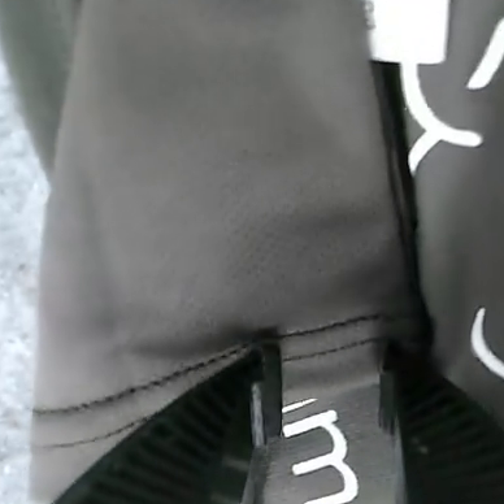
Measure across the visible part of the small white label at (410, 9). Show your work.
Real size ≈ 1.3 cm
Opposite edges: (366, 9), (447, 9)
Apparent size = 447 - 366 = 81 px
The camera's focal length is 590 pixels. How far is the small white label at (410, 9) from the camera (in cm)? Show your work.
Distance = focal length · real size / apparent size = 590 · 1.3 / 81 = 9.5 cm
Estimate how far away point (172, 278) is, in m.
0.123
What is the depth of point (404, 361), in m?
0.116
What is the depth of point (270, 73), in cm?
10.7
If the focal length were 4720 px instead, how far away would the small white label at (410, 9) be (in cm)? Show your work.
Distance = focal length · real size / apparent size = 4720 · 1.3 / 81 = 75.8 cm
